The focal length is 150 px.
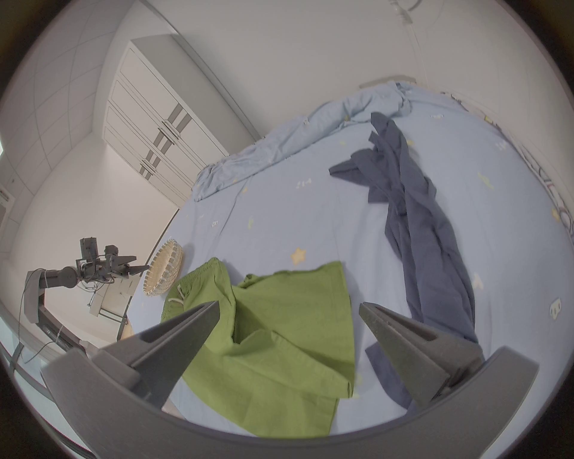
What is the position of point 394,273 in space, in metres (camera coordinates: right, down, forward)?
(0.163, 0.067, 0.202)

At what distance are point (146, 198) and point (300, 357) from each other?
4160 millimetres

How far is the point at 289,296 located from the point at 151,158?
2.224 meters

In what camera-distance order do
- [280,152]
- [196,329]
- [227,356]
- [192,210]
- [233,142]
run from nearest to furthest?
[196,329]
[227,356]
[280,152]
[192,210]
[233,142]

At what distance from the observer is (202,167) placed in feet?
4.735

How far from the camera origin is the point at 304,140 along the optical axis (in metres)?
0.594

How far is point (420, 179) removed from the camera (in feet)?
0.690

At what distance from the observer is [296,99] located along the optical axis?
46.43 inches

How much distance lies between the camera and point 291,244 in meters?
0.341

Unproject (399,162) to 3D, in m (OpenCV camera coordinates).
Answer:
(0.225, -0.133, 0.251)

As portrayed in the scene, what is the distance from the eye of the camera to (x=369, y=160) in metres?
0.314

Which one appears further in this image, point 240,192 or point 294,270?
point 240,192

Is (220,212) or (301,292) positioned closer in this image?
(301,292)

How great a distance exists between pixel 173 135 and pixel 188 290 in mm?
1541

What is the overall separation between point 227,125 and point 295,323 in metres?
1.648

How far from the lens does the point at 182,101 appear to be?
863mm

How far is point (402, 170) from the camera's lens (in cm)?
23.8

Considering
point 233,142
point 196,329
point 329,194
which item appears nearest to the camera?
point 196,329

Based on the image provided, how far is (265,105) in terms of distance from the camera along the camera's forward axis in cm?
126.7

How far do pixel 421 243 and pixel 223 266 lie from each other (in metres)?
0.418

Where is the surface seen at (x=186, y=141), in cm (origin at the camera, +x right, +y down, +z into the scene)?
(-94.9, -83.3, 118.6)

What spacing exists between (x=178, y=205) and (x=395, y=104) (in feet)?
8.896

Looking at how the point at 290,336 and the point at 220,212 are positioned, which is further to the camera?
the point at 220,212
